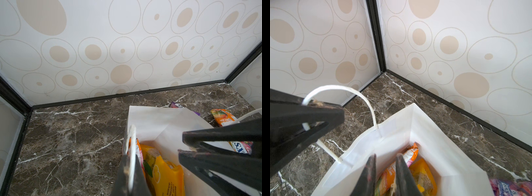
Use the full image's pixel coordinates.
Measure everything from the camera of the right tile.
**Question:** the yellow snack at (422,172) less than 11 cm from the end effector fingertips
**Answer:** no

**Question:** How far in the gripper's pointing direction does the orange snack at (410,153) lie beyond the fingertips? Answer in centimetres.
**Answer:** 11.7

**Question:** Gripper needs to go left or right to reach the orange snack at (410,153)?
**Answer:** right

